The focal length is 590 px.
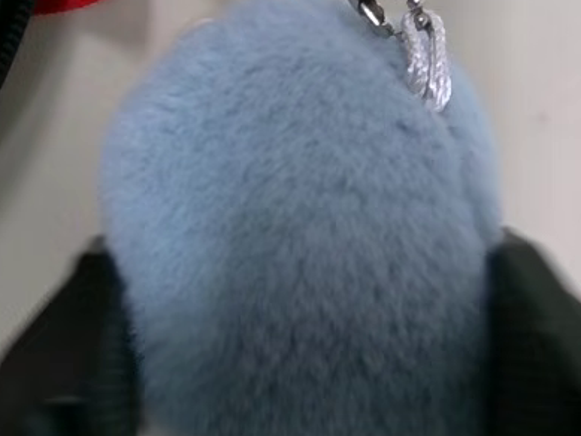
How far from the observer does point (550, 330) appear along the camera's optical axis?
7.0 centimetres

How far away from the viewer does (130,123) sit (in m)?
0.08

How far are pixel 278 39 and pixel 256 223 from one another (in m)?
0.03

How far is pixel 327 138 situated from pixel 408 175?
0.01m

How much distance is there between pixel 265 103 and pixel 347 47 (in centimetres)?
1.5

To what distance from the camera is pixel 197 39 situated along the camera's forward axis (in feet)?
0.27

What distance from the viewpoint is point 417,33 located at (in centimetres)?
8.6

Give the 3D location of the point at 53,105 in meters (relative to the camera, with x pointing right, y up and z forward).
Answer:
(-0.045, 0.022, 0.108)

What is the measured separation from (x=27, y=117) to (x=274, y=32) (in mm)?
55

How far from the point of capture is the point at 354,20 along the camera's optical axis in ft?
0.28

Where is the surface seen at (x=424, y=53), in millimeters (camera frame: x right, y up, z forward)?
(19, 23, 84)

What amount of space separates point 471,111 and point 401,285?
1.14 inches

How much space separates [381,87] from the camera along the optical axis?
0.08 m

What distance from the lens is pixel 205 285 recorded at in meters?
0.07

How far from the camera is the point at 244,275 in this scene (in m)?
0.07

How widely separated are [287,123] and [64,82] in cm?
5.7

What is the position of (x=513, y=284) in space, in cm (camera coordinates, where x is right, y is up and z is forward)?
(2.7, -0.8, 7.6)

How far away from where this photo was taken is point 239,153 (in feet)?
0.24
